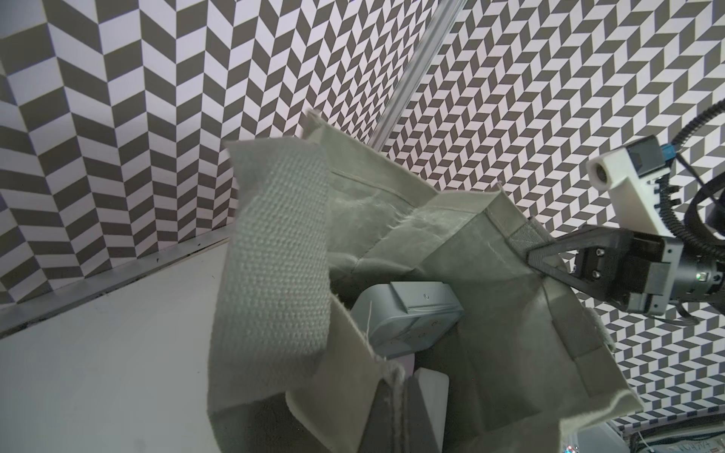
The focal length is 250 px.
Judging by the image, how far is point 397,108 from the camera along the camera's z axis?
628 millimetres

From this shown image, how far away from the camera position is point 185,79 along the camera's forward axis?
9.73 inches

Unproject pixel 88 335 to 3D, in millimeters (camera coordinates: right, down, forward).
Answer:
(-312, 102, 276)

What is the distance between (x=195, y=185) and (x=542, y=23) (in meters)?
0.623

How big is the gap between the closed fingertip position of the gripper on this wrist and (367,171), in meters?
0.160

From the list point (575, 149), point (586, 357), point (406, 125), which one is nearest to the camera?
point (586, 357)

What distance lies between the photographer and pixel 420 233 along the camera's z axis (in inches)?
11.01

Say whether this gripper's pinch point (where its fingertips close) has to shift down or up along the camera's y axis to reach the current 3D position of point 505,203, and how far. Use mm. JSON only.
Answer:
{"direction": "up", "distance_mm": 81}

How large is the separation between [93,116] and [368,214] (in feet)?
0.805

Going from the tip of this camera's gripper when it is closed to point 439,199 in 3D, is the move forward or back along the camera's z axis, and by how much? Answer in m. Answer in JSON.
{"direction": "forward", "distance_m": 0.175}

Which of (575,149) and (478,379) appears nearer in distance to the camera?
(478,379)

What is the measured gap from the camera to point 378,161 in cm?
21.6

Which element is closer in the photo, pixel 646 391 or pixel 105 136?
pixel 105 136

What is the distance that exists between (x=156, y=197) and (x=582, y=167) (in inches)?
28.45

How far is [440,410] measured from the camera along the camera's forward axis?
26.1 cm

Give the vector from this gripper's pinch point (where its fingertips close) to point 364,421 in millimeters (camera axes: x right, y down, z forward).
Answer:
(-4, 12, -4)

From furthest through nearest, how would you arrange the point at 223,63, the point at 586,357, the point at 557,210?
the point at 557,210
the point at 223,63
the point at 586,357

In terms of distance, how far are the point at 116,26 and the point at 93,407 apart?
1.046 ft

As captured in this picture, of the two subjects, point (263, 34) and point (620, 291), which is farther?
point (263, 34)

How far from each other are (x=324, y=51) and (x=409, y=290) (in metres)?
0.330

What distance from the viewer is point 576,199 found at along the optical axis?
1.768 ft

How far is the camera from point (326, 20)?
328 millimetres

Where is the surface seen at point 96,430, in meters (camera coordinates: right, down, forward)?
(-0.265, 0.174, 0.240)

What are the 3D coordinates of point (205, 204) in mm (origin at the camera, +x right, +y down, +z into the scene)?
(-257, -42, 385)

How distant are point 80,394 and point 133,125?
251mm

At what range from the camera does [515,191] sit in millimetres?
587

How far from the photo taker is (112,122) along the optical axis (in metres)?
0.226
